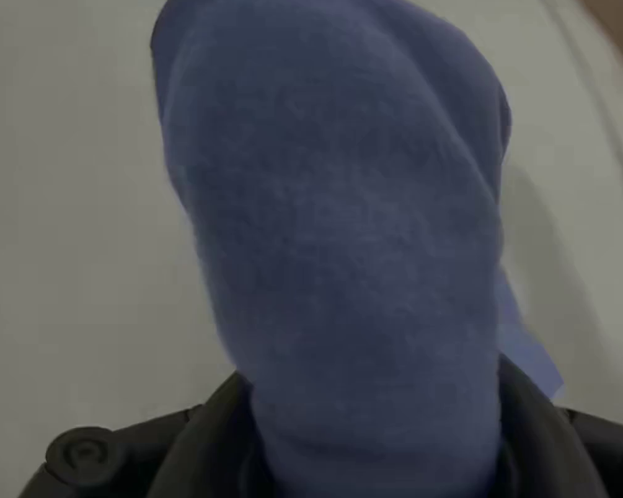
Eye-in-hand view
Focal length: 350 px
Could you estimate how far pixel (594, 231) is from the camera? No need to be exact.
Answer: Around 28 centimeters.
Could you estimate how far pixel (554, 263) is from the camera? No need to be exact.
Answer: Around 25 centimeters.
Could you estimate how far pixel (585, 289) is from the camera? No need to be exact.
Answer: Around 25 centimeters.
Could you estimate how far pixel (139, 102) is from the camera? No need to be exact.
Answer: Around 18 centimeters.
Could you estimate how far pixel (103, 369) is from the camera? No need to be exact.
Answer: Around 14 centimeters.
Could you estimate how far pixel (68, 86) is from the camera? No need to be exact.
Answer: Around 17 centimeters.
